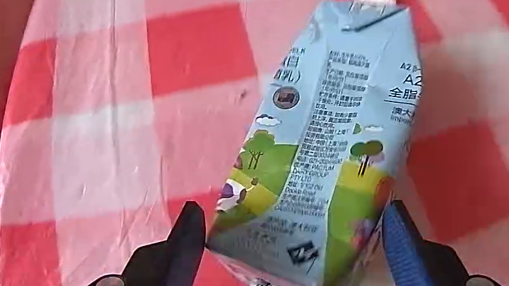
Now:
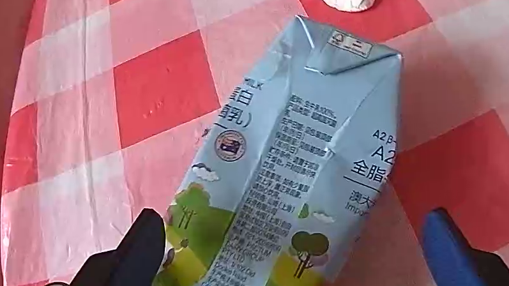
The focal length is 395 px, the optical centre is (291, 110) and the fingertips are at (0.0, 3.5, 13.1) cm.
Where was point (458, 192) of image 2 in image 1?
[454, 179]
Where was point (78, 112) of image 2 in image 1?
[104, 56]
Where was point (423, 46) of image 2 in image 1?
[435, 57]
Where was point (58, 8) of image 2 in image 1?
out of view
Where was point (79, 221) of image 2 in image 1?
[98, 163]
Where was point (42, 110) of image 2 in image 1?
[62, 47]
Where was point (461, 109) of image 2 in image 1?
[460, 114]
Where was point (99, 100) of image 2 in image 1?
[129, 48]
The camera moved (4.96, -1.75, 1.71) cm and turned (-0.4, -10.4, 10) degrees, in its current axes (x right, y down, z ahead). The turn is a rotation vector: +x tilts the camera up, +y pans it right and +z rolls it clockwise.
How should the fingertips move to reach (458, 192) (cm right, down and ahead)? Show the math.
Same point in image 1: (454, 179)
Lens distortion: noticeable, but triangulation still works here
Corrected for the turn = (454, 179) rotated by (0.4, 10.4, -10) degrees = (556, 144)
Parallax in x = 556 - 458 = 98 px
Pixels from centre = 556 - 291 = 265 px
Depth = (focal length * move right - pixels from centre * move ahead) / parallax = (395 * 4.96 - 265 * 1.71) / 98 = (1959.2 - 453.15) / 98 = 1506.05 / 98 = 15.4 cm
Right of the camera ~ 7.1 cm
Down from the camera ~ 3.5 cm
From the fingertips = (right, down, depth) - fingertips = (7.1, 3.5, 15.4) - (0.0, 3.5, 13.1) = (7.1, 0.0, 2.3) cm
Between the fingers? no
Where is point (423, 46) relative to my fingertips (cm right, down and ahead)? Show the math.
Same point in image 1: (435, 57)
Lens distortion: small
Corrected for the turn = (435, 57) rotated by (0.4, 10.4, -10) degrees = (510, 17)
Parallax in x = 510 - 423 = 87 px
Pixels from centre = 510 - 291 = 219 px
Depth = (focal length * move right - pixels from centre * move ahead) / parallax = (395 * 4.96 - 219 * 1.71) / 87 = (1959.2 - 374.49) / 87 = 1584.71 / 87 = 18.2 cm
Right of the camera ~ 6.4 cm
Down from the camera ~ -3.2 cm
From the fingertips = (right, down, depth) - fingertips = (6.4, -3.2, 18.2) - (0.0, 3.5, 13.1) = (6.4, -6.7, 5.1) cm
Between the fingers? no
